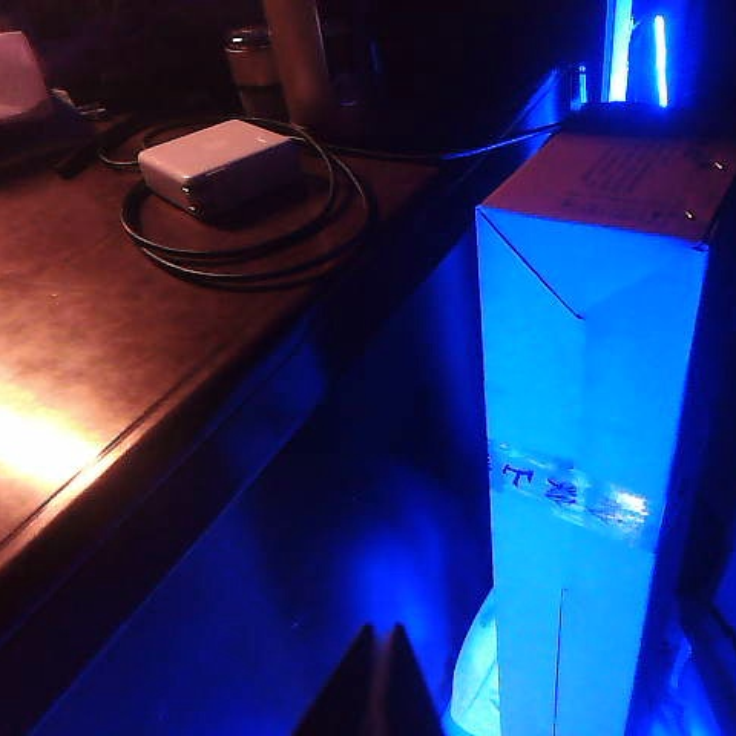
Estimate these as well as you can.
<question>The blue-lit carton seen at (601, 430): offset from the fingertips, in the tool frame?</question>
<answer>Right 9.0 centimeters, down 15.3 centimeters and forward 25.4 centimeters.</answer>
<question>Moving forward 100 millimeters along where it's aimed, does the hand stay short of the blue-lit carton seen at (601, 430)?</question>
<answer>Yes.</answer>
